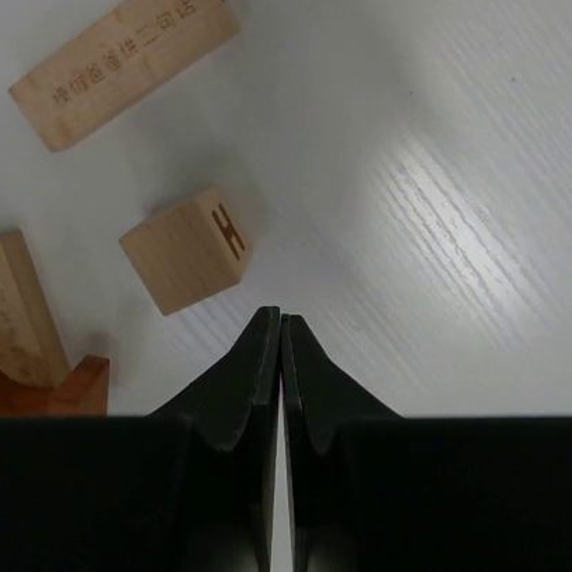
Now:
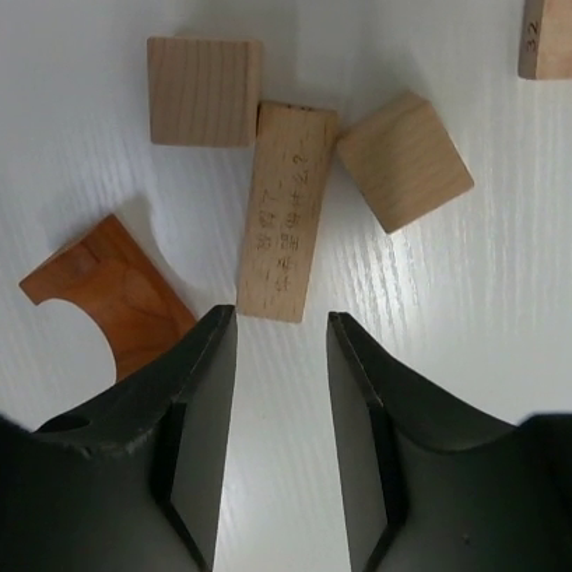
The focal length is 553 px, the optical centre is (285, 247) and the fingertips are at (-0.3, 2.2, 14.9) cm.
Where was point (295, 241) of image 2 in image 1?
[22, 349]
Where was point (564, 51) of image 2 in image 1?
[52, 120]
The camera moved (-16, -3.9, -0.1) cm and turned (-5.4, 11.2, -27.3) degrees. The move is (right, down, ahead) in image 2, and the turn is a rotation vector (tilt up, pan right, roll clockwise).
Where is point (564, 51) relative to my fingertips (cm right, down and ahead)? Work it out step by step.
Match in image 1: (52, 120)
Lens distortion: small
Corrected for the turn = (52, 120) rotated by (5.4, -11.2, 27.3) degrees = (18, -84)
Disparity in x = 18 - 564 = -546 px
Pixels from centre = 18 - 285 = -267 px
Depth = (focal length · move right - pixels from centre · move ahead) / disparity = (553 · (-16) - (-267) · (-0.1)) / (-546) = (-8848 - 26.7) / (-546) = -8874.7 / (-546) = 16.3 cm
Right of the camera = (x - centre x) · depth / focal length = (564 - 285) · 16.3 / 553 = 8.2 cm
Down from the camera = (y - centre y) · depth / focal length = (51 - 247) · 16.3 / 553 = -5.8 cm
From the fingertips = (right, down, depth) - fingertips = (8.2, -5.8, 16.3) - (-0.3, 2.2, 14.9) = (8.5, -8.0, 1.4) cm
Between the fingers? no
